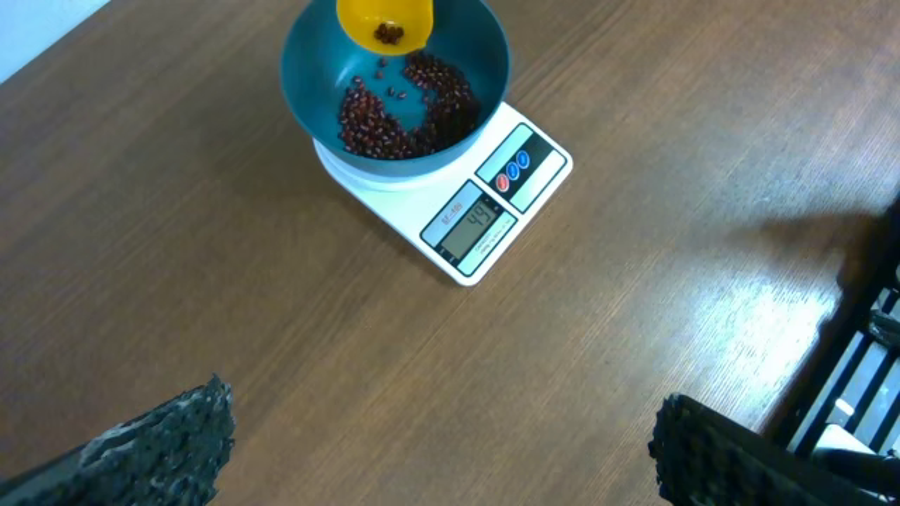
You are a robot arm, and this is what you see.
From the wrist camera, does the bowl at column 324, row 58 show up left or right of the gripper?
Options: right | left
left
Before approaching the yellow scoop at column 360, row 23, how far must I move horizontally and vertically to be lined up?
Options: 2.5 in to the left, 3.1 in down | 2.5 in to the right, 3.1 in down | 2.5 in to the left, 3.1 in up | 2.5 in to the right, 3.1 in up
2.5 in to the left, 3.1 in up
The yellow scoop at column 360, row 23 — how far ahead of the fingertips along the approach axis?
Options: 2.4 in | 5.2 in | 11.2 in | 24.1 in
11.2 in
Along the approach axis only, how far from the fingertips to the bowl at column 324, row 58?
Options: 6.6 in | 13.3 in | 26.6 in
13.3 in
Sideways distance, fingertips to the scale at column 460, row 210, in inches?
0.3 in to the right
From the fingertips, how far forward (along the gripper axis) is the scale at column 460, row 210?
Options: 11.7 in | 6.6 in
11.7 in
How far do you have to raise or lower the gripper, in its own frame, to point straight at the bowl at column 324, row 58?
Options: 2.1 in up | 2.1 in down
2.1 in up
